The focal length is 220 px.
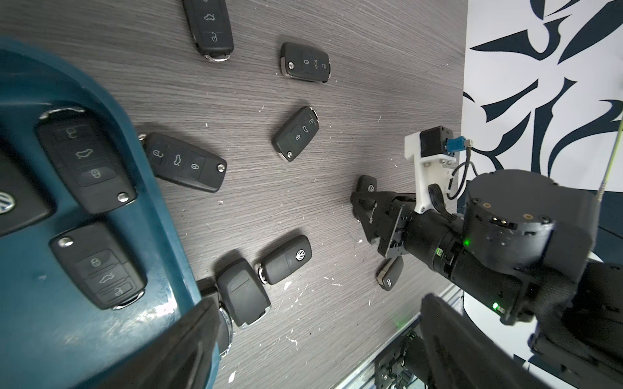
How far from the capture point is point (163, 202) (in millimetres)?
136

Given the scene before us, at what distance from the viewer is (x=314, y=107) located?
282 mm

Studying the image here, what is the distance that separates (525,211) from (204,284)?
27.1 cm

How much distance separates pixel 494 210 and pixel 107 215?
280mm

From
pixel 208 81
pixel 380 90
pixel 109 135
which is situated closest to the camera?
pixel 109 135

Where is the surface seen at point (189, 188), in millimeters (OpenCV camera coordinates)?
(-119, 1, 203)

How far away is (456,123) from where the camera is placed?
1.838 feet

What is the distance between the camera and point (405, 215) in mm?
243

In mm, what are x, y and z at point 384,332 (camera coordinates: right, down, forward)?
(135, 268, 430)

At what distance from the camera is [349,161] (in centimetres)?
32.8

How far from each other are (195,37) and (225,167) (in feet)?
0.344

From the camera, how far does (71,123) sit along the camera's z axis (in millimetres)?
142

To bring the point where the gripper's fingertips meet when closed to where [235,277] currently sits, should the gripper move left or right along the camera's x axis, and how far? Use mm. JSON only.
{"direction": "left", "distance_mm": 82}

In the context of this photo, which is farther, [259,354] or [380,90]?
[380,90]

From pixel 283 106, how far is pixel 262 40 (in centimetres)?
6.5

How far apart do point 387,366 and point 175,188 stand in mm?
481

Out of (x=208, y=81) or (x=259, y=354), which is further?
(x=259, y=354)

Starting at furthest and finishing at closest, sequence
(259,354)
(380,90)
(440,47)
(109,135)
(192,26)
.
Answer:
(440,47) → (380,90) → (259,354) → (192,26) → (109,135)

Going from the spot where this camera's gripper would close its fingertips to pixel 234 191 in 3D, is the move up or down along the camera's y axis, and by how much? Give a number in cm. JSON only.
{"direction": "up", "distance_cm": 4.7}

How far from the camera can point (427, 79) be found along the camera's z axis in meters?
0.449

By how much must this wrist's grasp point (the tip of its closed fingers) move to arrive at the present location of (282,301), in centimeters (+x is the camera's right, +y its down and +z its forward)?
(-4.3, 8.7, 18.4)

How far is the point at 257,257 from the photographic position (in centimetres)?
25.2

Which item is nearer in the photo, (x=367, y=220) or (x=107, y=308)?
(x=107, y=308)

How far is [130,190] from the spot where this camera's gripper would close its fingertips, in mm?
162

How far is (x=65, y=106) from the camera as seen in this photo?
146 millimetres

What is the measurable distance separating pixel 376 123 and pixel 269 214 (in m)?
0.226

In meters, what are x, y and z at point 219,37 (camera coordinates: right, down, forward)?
(-0.086, -0.125, 0.193)
